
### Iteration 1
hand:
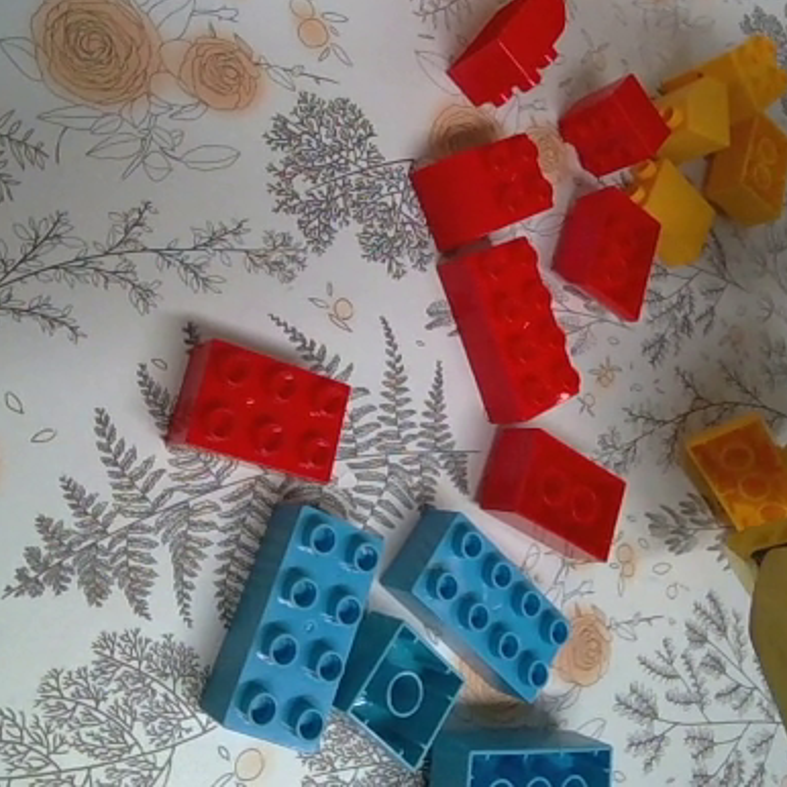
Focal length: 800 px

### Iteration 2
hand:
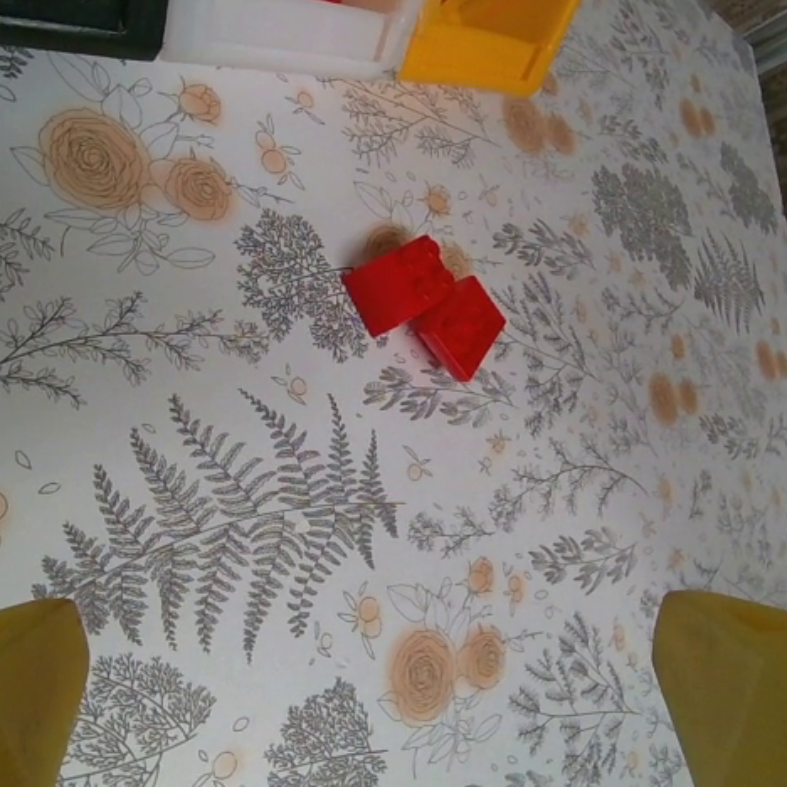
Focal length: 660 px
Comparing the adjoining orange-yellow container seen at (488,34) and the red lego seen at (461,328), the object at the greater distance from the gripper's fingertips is the adjoining orange-yellow container.
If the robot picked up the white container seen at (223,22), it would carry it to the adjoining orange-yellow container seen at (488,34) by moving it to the right in the frame.
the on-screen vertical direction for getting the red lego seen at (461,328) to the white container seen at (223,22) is up
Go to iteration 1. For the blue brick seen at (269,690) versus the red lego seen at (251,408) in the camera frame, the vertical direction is down.
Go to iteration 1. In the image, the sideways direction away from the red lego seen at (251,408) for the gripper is right.
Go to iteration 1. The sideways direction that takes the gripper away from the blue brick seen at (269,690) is right.
